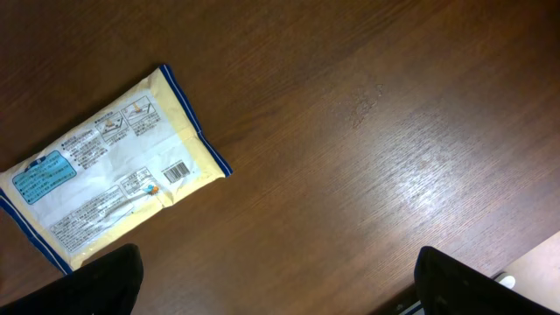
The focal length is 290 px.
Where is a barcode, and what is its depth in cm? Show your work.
Position in the image: (178, 171)
Edges: (167, 177), (186, 167)
Span in pixels = √((186 − 167)² + (177 − 167)²) = 21 px
Actual span ≈ 2.3 cm
Distance from the camera = focal length × actual span ÷ span in pixels = 290 × 2.3 ÷ 21 = 31.8 cm
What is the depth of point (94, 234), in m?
0.312
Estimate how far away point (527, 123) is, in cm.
36.3
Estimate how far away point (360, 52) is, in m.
0.328
